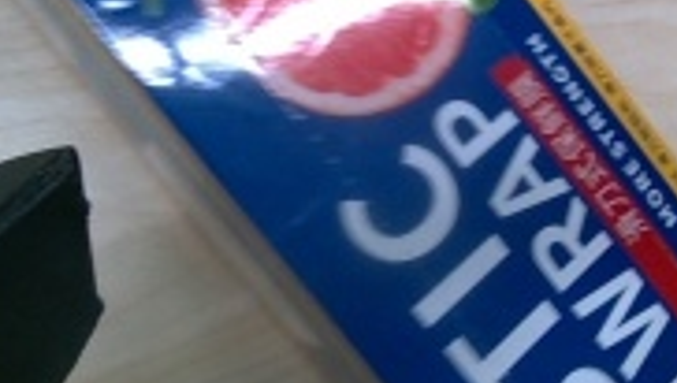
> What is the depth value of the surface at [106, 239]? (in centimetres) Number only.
13.8
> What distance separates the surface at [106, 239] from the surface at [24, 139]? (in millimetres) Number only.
21
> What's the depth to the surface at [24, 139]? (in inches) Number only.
5.4
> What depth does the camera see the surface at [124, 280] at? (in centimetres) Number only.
13.9
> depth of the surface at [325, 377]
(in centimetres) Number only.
14.6
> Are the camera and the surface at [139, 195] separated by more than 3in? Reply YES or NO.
YES.
